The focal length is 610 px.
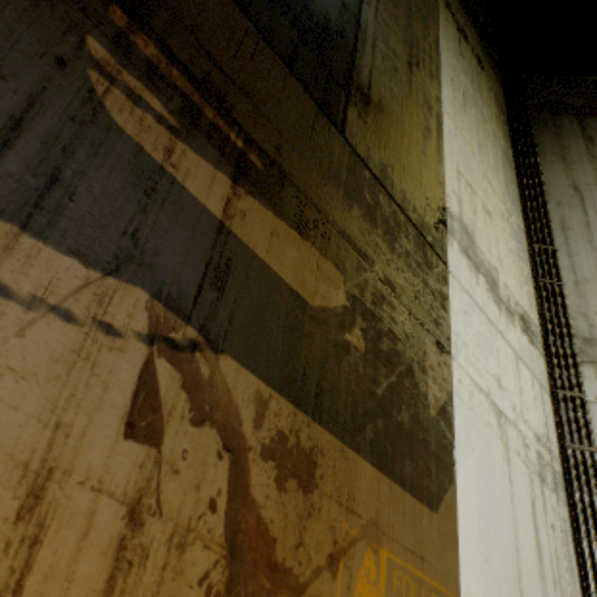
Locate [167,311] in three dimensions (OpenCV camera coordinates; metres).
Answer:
(-0.47, 0.04, 2.25)

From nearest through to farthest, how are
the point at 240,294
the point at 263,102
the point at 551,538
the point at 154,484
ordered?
the point at 154,484, the point at 240,294, the point at 263,102, the point at 551,538

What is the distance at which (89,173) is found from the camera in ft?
7.07

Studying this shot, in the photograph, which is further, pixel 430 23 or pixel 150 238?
pixel 430 23

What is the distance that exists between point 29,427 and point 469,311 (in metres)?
3.78

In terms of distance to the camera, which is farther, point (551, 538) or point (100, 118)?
point (551, 538)

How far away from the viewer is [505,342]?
535 centimetres

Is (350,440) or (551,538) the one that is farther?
(551,538)

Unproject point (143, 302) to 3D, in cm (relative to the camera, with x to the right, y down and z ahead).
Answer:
(-54, 1, 217)

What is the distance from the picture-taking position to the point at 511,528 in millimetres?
4129

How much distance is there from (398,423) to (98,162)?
2063 mm

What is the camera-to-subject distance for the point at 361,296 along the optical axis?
348 cm

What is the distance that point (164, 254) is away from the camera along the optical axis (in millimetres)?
2324

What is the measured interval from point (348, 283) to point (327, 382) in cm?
70

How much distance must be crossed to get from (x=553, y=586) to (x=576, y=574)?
0.62 m

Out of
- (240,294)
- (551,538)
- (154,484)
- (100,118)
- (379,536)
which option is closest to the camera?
(154,484)

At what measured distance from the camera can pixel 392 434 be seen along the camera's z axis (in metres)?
3.26

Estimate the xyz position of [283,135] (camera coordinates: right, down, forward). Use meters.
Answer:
(-0.08, -0.90, 3.35)

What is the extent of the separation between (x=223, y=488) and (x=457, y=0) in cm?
876

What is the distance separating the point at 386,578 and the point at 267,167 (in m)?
2.03

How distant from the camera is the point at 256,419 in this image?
2447mm

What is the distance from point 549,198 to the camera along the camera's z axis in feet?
25.5

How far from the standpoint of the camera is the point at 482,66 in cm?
873
